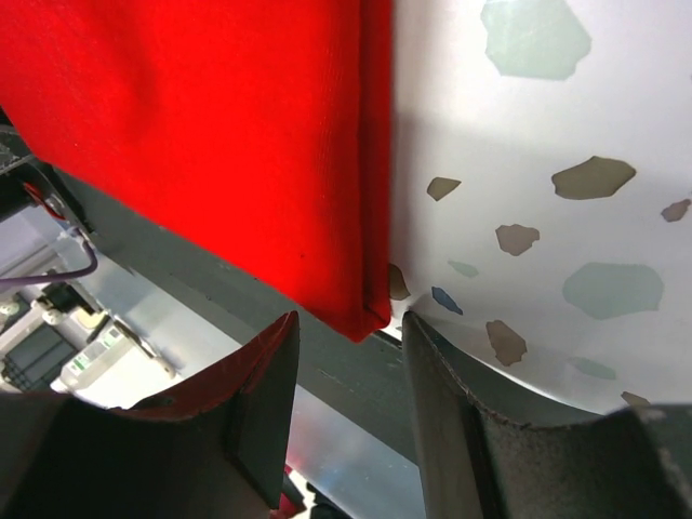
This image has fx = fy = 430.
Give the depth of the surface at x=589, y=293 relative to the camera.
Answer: Around 3.7 inches
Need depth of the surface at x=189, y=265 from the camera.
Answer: Around 10.2 inches
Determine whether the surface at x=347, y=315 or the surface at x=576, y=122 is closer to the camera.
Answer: The surface at x=576, y=122
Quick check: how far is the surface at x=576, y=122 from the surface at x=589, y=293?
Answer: Around 1.6 inches
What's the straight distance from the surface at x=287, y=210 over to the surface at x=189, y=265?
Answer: Around 6.6 inches
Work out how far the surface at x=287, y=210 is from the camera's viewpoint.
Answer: Around 4.6 inches
